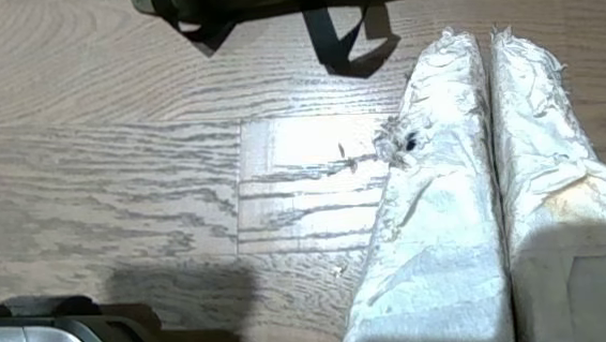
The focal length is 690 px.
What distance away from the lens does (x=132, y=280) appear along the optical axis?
707 mm

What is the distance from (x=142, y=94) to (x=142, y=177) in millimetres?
84

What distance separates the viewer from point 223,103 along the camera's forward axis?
2.329 feet

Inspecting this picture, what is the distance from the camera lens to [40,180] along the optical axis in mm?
740

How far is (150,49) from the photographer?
73.4 cm

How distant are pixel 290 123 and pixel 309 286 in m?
0.158

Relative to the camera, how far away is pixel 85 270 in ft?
2.356

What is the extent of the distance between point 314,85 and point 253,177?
0.108 meters

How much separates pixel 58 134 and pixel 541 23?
50.0cm

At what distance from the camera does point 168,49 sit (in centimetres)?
73.0

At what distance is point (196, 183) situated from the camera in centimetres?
70.6

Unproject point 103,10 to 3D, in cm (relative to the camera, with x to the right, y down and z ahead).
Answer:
(-20.5, -17.0, 75.1)

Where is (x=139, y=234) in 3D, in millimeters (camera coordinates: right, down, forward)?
(-153, 59, 711)

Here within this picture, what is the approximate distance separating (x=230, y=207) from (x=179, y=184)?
57mm

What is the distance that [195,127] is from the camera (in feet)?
2.340

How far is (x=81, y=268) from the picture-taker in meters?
0.719

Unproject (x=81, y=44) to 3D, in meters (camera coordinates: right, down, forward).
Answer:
(-0.224, -0.133, 0.750)

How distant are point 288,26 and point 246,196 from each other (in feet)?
0.580
